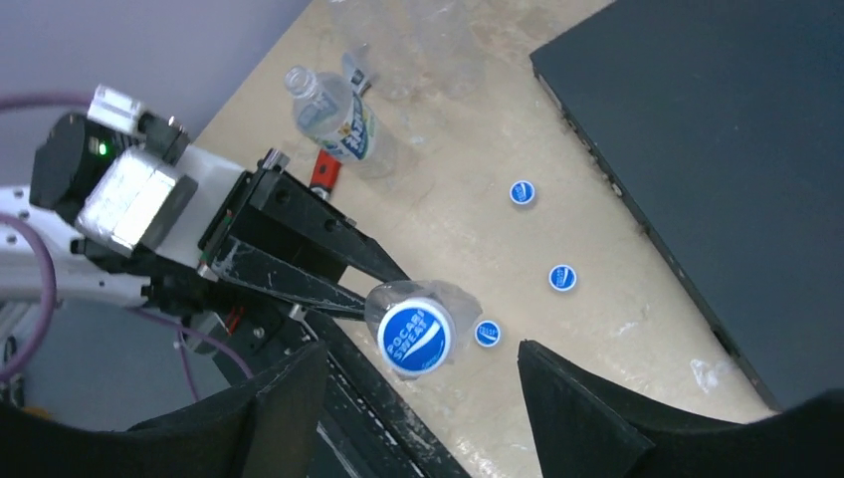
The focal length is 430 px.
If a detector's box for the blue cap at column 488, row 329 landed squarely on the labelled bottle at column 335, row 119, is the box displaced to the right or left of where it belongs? Left.
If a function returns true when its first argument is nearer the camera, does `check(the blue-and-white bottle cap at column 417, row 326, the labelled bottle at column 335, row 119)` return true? Yes.
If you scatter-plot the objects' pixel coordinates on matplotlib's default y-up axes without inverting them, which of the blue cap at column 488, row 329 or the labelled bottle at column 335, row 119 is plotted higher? The blue cap.
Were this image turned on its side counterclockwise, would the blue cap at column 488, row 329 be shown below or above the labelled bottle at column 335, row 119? Above.
